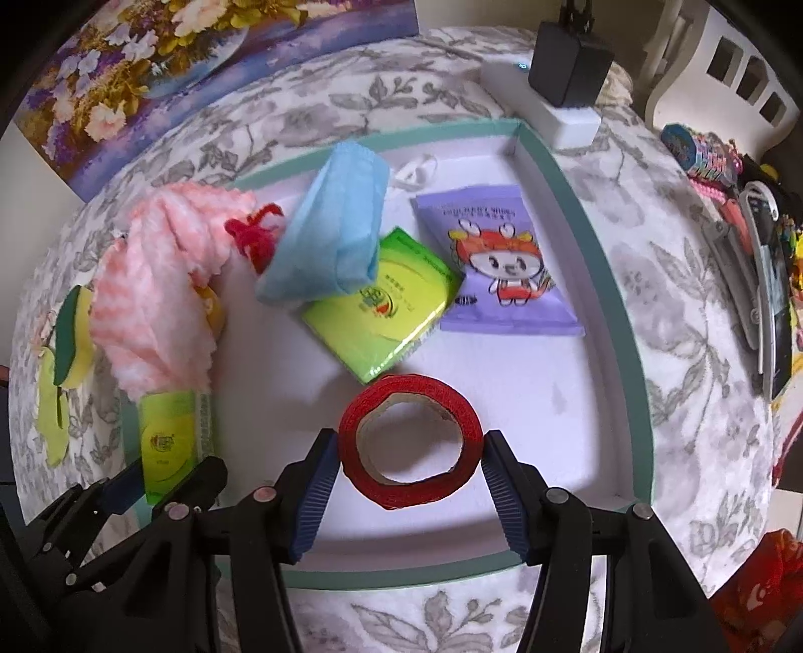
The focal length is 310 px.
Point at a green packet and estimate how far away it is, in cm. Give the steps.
Pixel: (372, 327)
Endpoints: (334, 353), (437, 257)
Span in pixels = √((437 - 334)² + (353 - 257)²) = 141 px
Real span ≈ 6.2 cm
Distance from the camera = focal length × real span / span in pixels = 310 × 6.2 / 141 = 13.6 cm
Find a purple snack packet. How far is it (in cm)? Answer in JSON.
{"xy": [508, 293], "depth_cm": 12.1}
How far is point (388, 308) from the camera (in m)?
0.13
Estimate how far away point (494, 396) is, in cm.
14.4
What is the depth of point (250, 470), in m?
0.15
